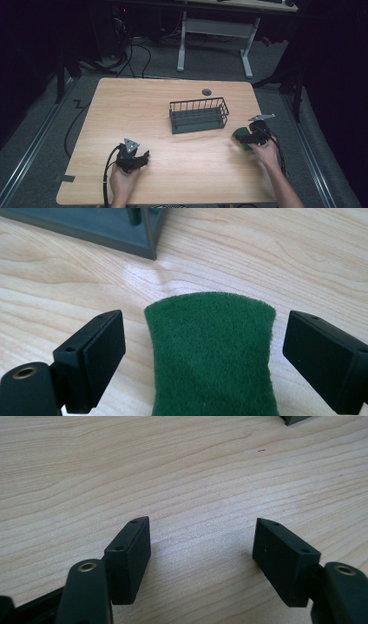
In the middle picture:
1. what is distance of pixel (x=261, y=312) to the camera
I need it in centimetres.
Around 11.5 cm
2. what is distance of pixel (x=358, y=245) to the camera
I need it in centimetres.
Around 16.5 cm
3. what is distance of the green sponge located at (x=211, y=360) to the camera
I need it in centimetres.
Around 10.3 cm
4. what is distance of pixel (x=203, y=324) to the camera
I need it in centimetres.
Around 11.2 cm
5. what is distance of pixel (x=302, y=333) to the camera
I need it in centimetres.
Around 8.5 cm
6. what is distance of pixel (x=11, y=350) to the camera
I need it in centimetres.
Around 13.8 cm
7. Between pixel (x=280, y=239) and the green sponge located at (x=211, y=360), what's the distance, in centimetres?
Around 12.6 cm
